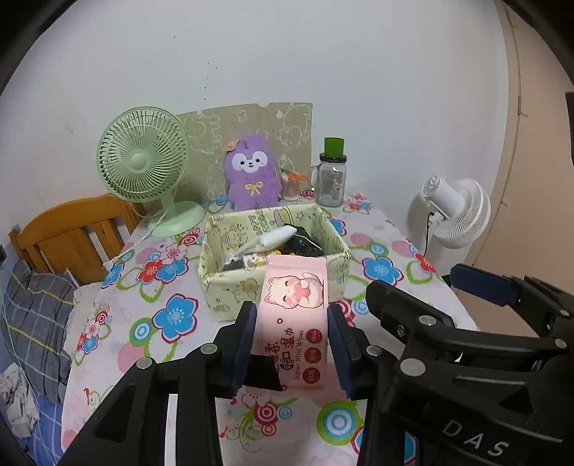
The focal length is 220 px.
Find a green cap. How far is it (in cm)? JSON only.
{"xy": [334, 147], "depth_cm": 50.8}
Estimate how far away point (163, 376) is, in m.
0.061
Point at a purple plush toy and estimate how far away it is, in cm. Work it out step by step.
Location: (253, 176)
Endpoints: (225, 176), (275, 168)
Size in the image = √((275 - 225)² + (176 - 168)²) = 51 px
Real size ≈ 13.2 cm
Depth = focal length × real size / size in the image = 220 × 13.2 / 51 = 56.9 cm
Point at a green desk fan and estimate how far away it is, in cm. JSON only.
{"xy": [144, 161], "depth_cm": 34.2}
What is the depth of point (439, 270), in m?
1.172
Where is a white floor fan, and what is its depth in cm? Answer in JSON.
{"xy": [456, 212], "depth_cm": 61.9}
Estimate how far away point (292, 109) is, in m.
0.541
